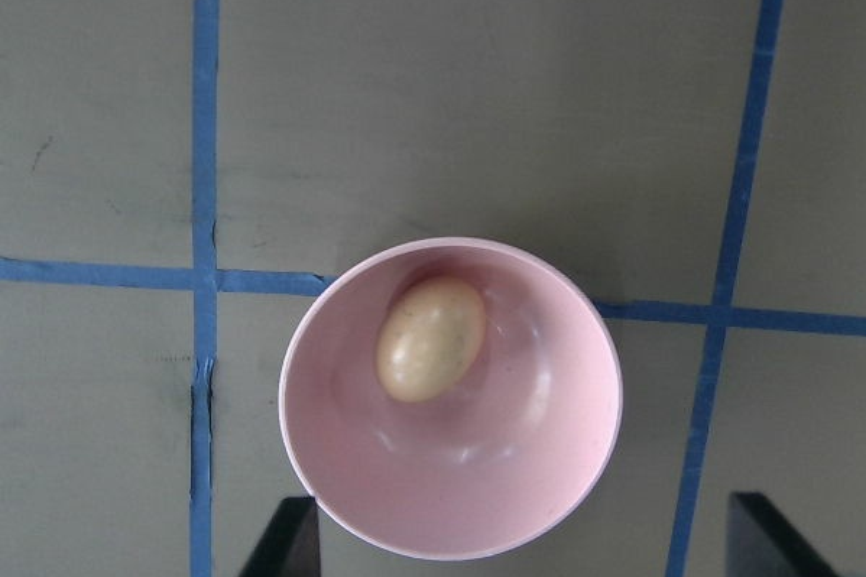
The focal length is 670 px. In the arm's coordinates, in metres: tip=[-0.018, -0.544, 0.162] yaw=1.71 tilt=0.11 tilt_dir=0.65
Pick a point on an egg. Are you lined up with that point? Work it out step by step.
Egg: pixel (431, 334)
Where the gripper would land: (480, 348)
Error right in the image ≈ -0.020 m
Error up in the image ≈ 0.007 m
Image right, in the arm's axes = (cos(yaw), sin(yaw)) = (cos(1.71), sin(1.71)) = (-0.139, 0.990)
Image up, in the arm's axes = (-sin(yaw), cos(yaw)) = (-0.990, -0.139)
Move = error right × image right + error up × image up = -0.020 × (-0.139, 0.990) + 0.007 × (-0.990, -0.139) = (-0.004, -0.021) m
New position = tip + move = (-0.018, -0.544) + (-0.004, -0.021) = (-0.022, -0.565) m
Distance to move = √((-0.004)² + (-0.021)²) = 0.021 m
Lined up (within 0.02 m)? 0.021 ≥ 0.02, so no
